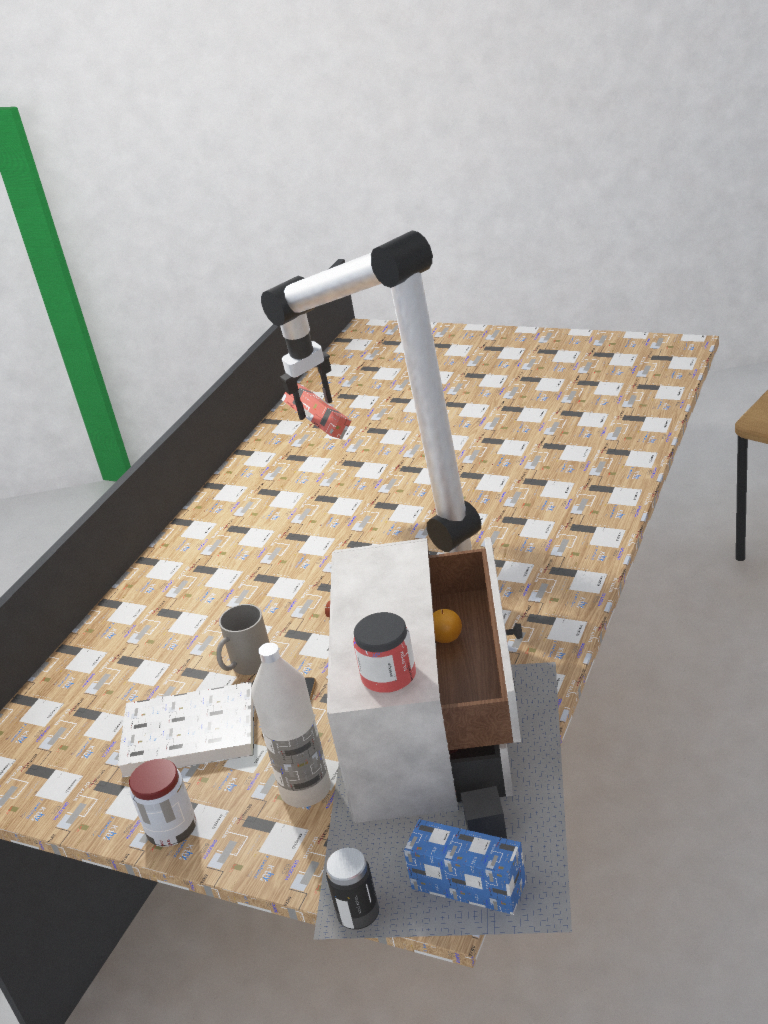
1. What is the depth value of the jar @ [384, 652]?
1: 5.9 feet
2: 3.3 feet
1: 5.9 feet
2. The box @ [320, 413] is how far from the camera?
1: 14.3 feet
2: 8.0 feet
2: 8.0 feet
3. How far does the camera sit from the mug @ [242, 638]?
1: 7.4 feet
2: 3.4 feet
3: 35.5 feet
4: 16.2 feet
1: 7.4 feet
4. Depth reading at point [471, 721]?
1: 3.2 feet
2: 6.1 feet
2: 6.1 feet
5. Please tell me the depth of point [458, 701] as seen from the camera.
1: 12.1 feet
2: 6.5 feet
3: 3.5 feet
2: 6.5 feet
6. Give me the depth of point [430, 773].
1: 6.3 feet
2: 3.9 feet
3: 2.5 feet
1: 6.3 feet
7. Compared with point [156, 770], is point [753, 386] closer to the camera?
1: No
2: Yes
1: No
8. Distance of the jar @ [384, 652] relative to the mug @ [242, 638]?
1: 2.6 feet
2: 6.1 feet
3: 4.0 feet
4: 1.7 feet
4: 1.7 feet
